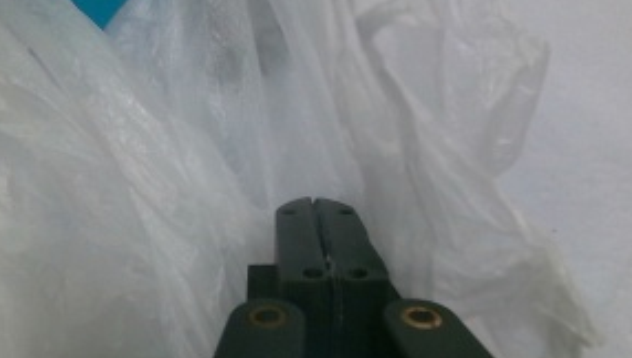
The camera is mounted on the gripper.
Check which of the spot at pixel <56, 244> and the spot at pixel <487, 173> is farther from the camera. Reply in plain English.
Seen from the camera, of the spot at pixel <56, 244> and the spot at pixel <487, 173> the further one is the spot at pixel <487, 173>.
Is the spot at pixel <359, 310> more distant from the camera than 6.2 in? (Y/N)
N
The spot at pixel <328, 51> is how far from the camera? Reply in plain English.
From where the picture was taken, the spot at pixel <328, 51> is about 5.1 in away.
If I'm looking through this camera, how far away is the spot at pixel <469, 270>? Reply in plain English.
The estimated depth of the spot at pixel <469, 270> from the camera is 3.9 in.
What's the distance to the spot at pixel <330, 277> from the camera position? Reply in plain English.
The distance from the camera to the spot at pixel <330, 277> is 3.1 in.
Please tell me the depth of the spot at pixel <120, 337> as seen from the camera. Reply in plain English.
The spot at pixel <120, 337> is at a depth of 3.6 in.
